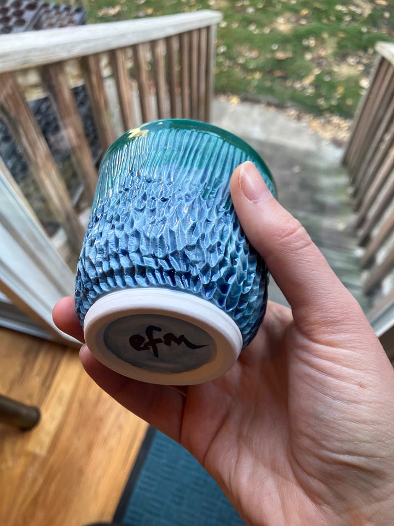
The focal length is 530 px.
* **the ceramic cup located at 169,255 longest visible dimension:** 90mm.
* **true length of the cup foot located at 161,336:** 55mm.
* **direct distance the ceramic cup located at 169,255–the cup foot located at 161,336:** 30mm.
